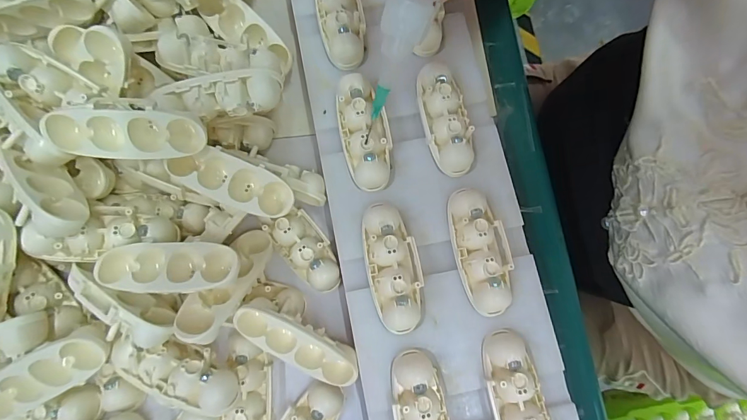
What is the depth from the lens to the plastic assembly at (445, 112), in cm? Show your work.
Edge pixels: (430, 62), (462, 175)
True size across the view ≈ 6.3 cm
Size in the image = √((462 - 430)² + (175 - 62)²) = 117 px
Focal length ≈ 390 px
Depth = focal length × true size / size in the image = 390 × 6.3 / 117 = 21.0 cm
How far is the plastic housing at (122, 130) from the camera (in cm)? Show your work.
Edge pixels: (39, 128), (207, 139)
True size across the view ≈ 7.7 cm
Size in the image = √((207 - 39)² + (139 - 128)²) = 168 px
Depth = focal length × true size / size in the image = 390 × 7.7 / 168 = 17.9 cm
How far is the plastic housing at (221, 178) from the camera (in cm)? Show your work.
Edge pixels: (166, 159), (288, 213)
True size across the view ≈ 6.7 cm
Size in the image = √((288 - 166)² + (213 - 159)²) = 133 px
Depth = focal length × true size / size in the image = 390 × 6.7 / 133 = 19.6 cm
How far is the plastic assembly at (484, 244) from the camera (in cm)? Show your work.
Edge pixels: (464, 188), (499, 314)
True size across the view ≈ 6.6 cm
Size in the image = √((499 - 464)² + (314 - 188)²) = 131 px
Depth = focal length × true size / size in the image = 390 × 6.6 / 131 = 19.6 cm
